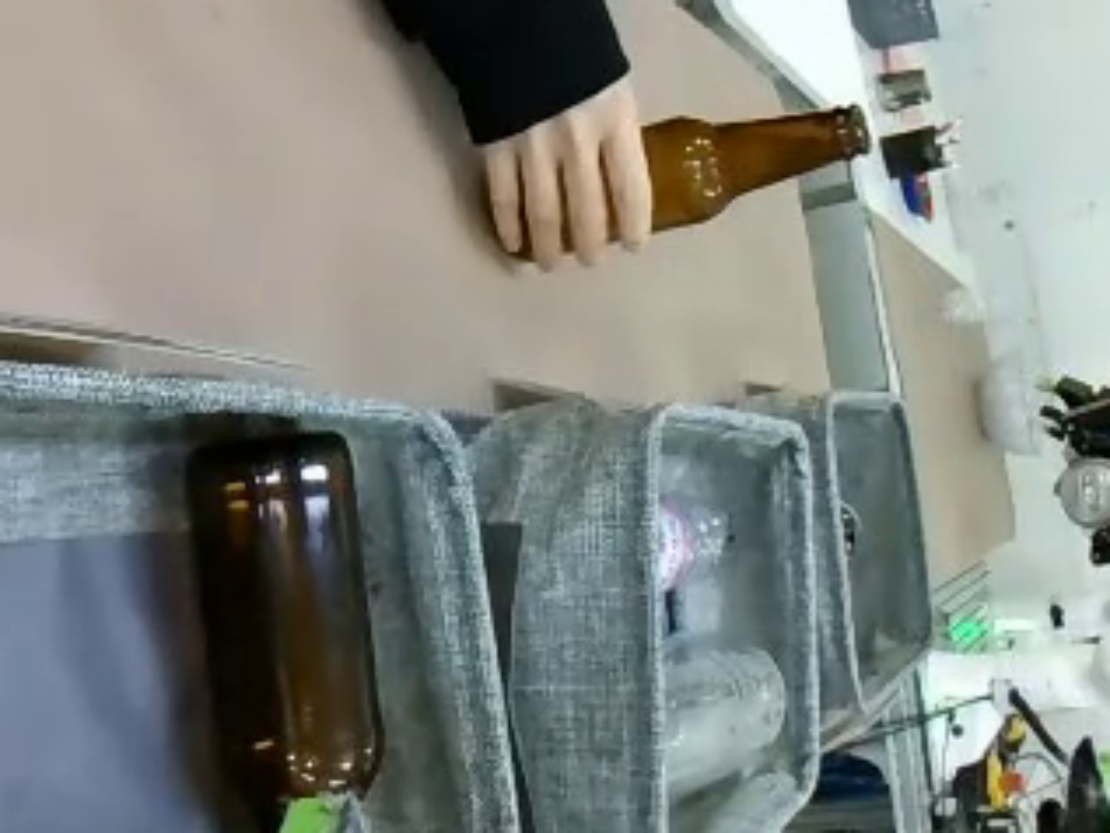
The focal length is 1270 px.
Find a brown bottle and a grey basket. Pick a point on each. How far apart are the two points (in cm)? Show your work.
Brown bottle: at (709, 166), depth ≈ 60.4 cm
Grey basket: at (569, 474), depth ≈ 51.1 cm
Offset across the image ≈ 16.8 cm
Depth offset = 60.4 − 51.1 = 9.3 cm
Distance = √(offset across the image² + depth offset²) = √(16.8² + 9.3²) = 19.2 cm
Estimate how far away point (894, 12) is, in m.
2.028
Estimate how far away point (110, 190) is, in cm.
41.9
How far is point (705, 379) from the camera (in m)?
0.878
